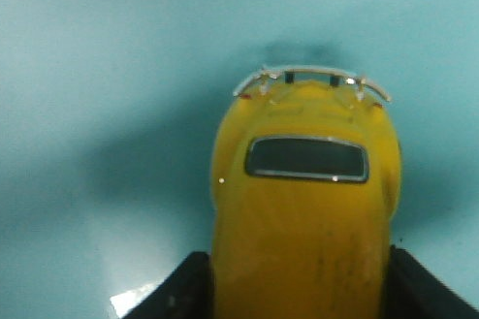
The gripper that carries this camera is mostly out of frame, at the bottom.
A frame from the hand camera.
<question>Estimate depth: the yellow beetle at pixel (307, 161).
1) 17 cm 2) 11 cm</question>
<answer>2</answer>
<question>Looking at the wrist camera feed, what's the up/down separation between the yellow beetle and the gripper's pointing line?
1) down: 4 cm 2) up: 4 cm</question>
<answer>2</answer>
